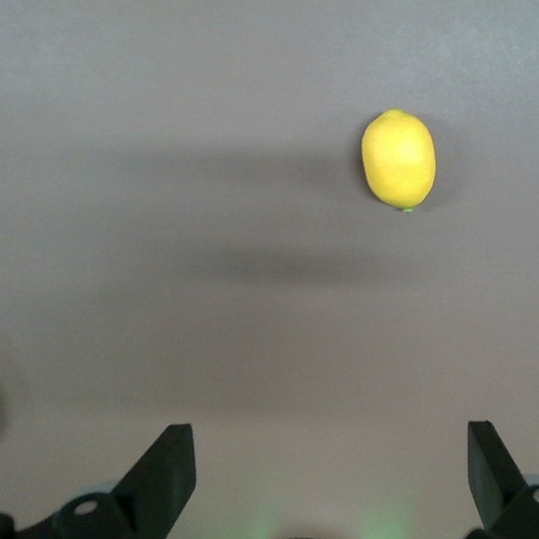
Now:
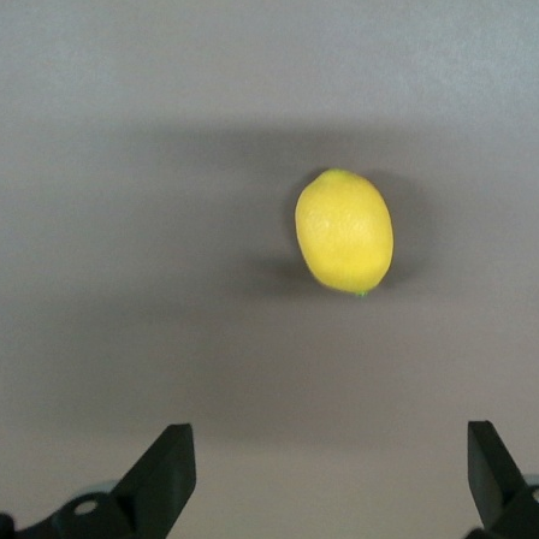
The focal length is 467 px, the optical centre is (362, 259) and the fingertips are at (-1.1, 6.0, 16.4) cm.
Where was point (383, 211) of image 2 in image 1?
[430, 142]
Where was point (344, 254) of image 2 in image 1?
[402, 171]
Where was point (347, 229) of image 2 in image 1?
[404, 152]
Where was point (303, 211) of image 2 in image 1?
[371, 138]
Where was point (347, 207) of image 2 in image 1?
[405, 135]
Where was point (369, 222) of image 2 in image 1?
[421, 148]
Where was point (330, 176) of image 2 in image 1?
[391, 113]
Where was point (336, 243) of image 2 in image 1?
[396, 162]
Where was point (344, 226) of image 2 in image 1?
[403, 150]
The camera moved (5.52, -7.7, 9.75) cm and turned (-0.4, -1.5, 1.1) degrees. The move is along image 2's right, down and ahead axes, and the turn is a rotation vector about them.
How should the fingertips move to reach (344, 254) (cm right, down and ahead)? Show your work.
In image 1: (402, 171)
Lens distortion: small
Corrected for the turn = (402, 171) rotated by (0.4, 1.5, -1.1) degrees = (413, 167)
Parallax in y = 167 - 254 = -87 px
Pixels from centre = 167 - 259 = -92 px
Depth = (focal length * move down - pixels from centre * move ahead) / parallax = (467 * (-7.7) - (-92) * 9.75) / (-87) = (-3595.9 - (-897)) / (-87) = -2698.9 / (-87) = 31.0 cm
Right of the camera = (x - centre x) * depth / focal length = (344 - 362) * 31.0 / 467 = -1.2 cm
Down from the camera = (y - centre y) * depth / focal length = (254 - 259) * 31.0 / 467 = -0.3 cm
From the fingertips = (right, down, depth) - fingertips = (-1.2, -0.3, 31.0) - (-1.1, 6.0, 16.4) = (-0.1, -6.3, 14.6) cm
Between the fingers? no
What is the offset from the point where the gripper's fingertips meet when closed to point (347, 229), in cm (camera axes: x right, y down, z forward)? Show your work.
In image 1: (404, 152)
Lens distortion: small
Corrected for the turn = (404, 152) rotated by (0.4, 1.5, -1.1) degrees = (414, 147)
Parallax in y = 147 - 229 = -82 px
Pixels from centre = 147 - 259 = -112 px
Depth = (focal length * move down - pixels from centre * move ahead) / parallax = (467 * (-7.7) - (-112) * 9.75) / (-82) = (-3595.9 - (-1092)) / (-82) = -2503.9 / (-82) = 30.5 cm
Right of the camera = (x - centre x) * depth / focal length = (347 - 362) * 30.5 / 467 = -1.0 cm
Down from the camera = (y - centre y) * depth / focal length = (229 - 259) * 30.5 / 467 = -2.0 cm
From the fingertips = (right, down, depth) - fingertips = (-1.0, -2.0, 30.5) - (-1.1, 6.0, 16.4) = (0.1, -8.0, 14.1) cm
Between the fingers? no
